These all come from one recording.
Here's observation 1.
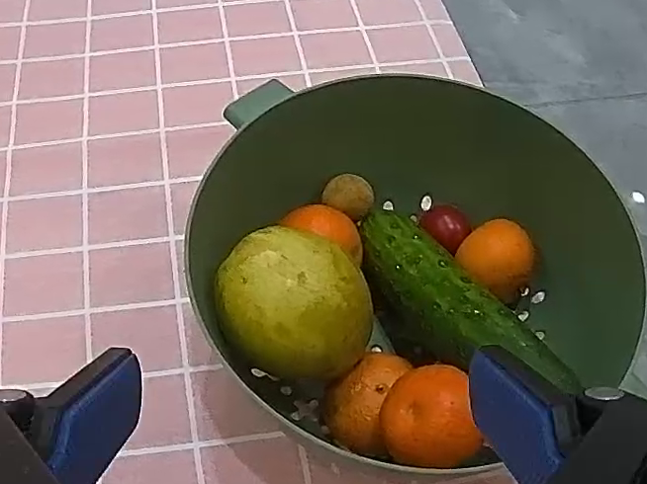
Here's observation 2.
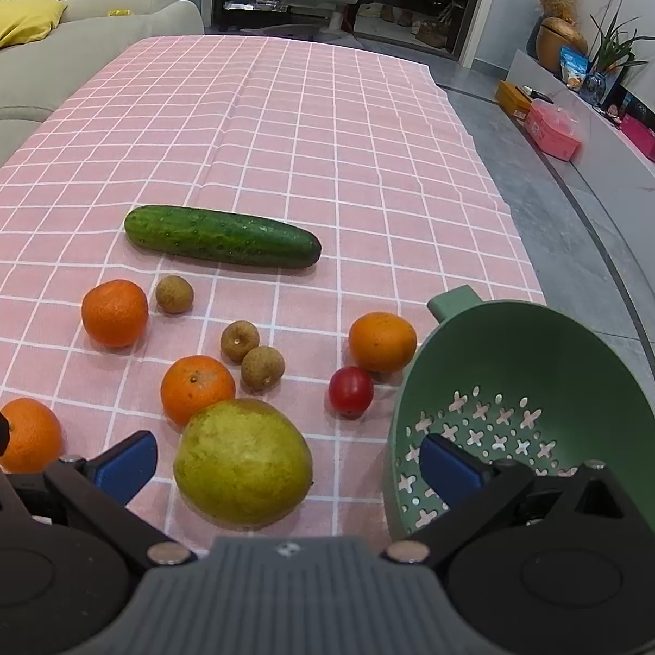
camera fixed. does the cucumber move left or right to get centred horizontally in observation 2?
right
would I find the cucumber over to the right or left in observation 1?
right
